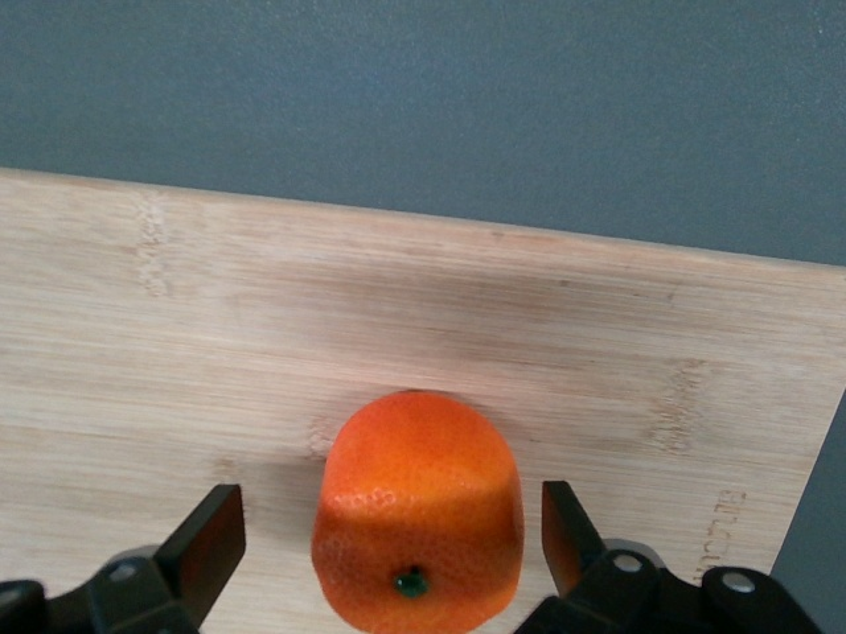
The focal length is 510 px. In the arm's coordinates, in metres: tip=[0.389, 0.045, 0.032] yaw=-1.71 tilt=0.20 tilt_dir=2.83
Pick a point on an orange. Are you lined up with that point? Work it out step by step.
Orange: at (418, 535)
Going straight down, the gripper lands at: (394, 516)
Offset right in the image ~ 0.009 m
Offset up in the image ~ 0.015 m (measured in the arm's xy plane; from this camera angle, the point appears below the landing spot)
Image right, in the arm's axes = (cos(yaw), sin(yaw)) = (cos(-1.71), sin(-1.71)) = (-0.139, -0.990)
Image up, in the arm's axes = (-sin(yaw), cos(yaw)) = (0.990, -0.139)
Move = offset right * image right + offset up * image up = 0.009 * (-0.139, -0.990) + 0.015 * (0.990, -0.139) = (0.014, -0.011) m
New position = tip + move = (0.389, 0.045) + (0.014, -0.011) = (0.403, 0.034) m
Distance to move = sqrt(0.014**2 + (-0.011)**2) = 0.018 m
Lined up (within 0.02 m)? 0.018 < 0.02, so yes
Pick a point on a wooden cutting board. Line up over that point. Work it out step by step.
Wooden cutting board: at (194, 337)
Going straight down, the gripper lands at: (394, 516)
Offset right in the image ~ -0.069 m
Offset up in the image ~ 0.054 m
Image right, in the arm's axes = (cos(yaw), sin(yaw)) = (cos(-1.71), sin(-1.71)) = (-0.139, -0.990)
Image up, in the arm's axes = (-sin(yaw), cos(yaw)) = (0.990, -0.139)
Move = offset right * image right + offset up * image up = -0.069 * (-0.139, -0.990) + 0.054 * (0.990, -0.139) = (0.063, 0.061) m
New position = tip + move = (0.389, 0.045) + (0.063, 0.061) = (0.452, 0.106) m
Distance to move = sqrt(0.063**2 + 0.061**2) = 0.088 m
Already lined up (within 0.02 m)? 0.088 >= 0.02, so no
